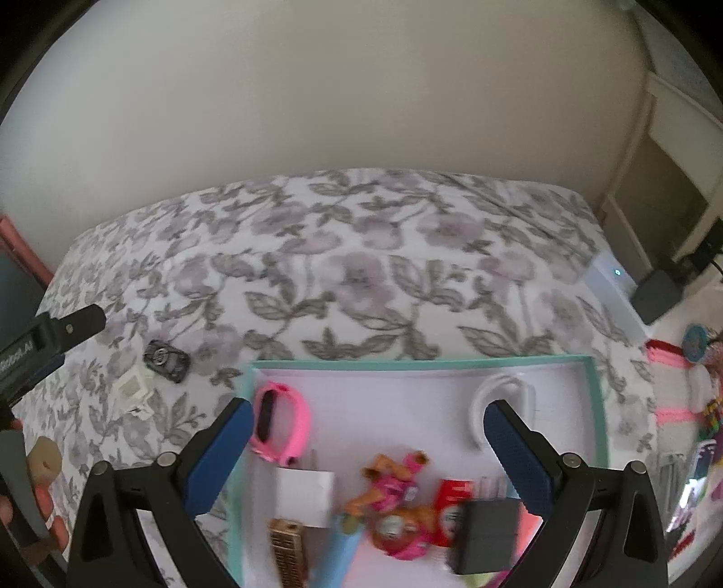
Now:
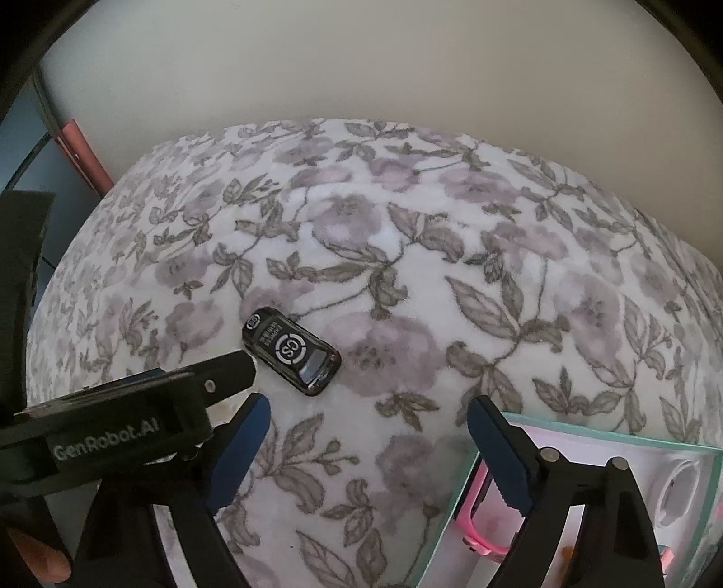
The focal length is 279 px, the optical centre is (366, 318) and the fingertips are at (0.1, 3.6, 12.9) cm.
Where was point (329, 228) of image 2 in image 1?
[181, 282]
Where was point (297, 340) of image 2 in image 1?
[162, 351]
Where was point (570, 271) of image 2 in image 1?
[331, 257]
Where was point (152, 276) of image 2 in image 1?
[94, 340]
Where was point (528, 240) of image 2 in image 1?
[306, 246]
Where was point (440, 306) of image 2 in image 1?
[241, 311]
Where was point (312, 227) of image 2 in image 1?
[174, 284]
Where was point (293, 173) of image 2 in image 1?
[167, 246]
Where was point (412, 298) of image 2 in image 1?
[225, 312]
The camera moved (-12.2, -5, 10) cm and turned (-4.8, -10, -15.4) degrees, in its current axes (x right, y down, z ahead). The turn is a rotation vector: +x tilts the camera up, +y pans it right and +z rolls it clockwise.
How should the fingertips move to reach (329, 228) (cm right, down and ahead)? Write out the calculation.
Match in image 1: (181, 282)
Lens distortion: too large to triangulate
Depth ≈ 21.2 cm
Right of the camera ≈ -3.0 cm
Down from the camera ≈ -7.2 cm
Offset = (right, down, depth) - fingertips = (-3.0, -7.2, 21.2) - (0.1, 3.6, 12.9) = (-3.1, -10.8, 8.3) cm
Between the fingers? no
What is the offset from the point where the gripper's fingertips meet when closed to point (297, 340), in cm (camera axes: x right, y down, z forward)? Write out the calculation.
Match in image 1: (162, 351)
Lens distortion: too large to triangulate
Depth ≈ 15.4 cm
Right of the camera = (x - centre x) × depth / focal length = (297 - 366) × 15.4 / 279 = -3.8 cm
Down from the camera = (y - centre y) × depth / focal length = (340 - 318) × 15.4 / 279 = 1.2 cm
Offset = (right, down, depth) - fingertips = (-3.8, 1.2, 15.4) - (0.1, 3.6, 12.9) = (-3.9, -2.4, 2.5) cm
Between the fingers? no
